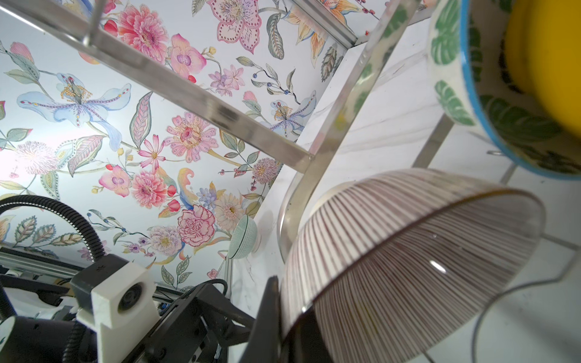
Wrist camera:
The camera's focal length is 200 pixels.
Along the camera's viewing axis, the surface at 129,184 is 25.2 in out.
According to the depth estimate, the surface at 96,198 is 25.1 in from the camera.
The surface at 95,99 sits 21.7 in from the camera.
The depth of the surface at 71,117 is 21.8 in.
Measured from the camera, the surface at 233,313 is 8.0 in away.
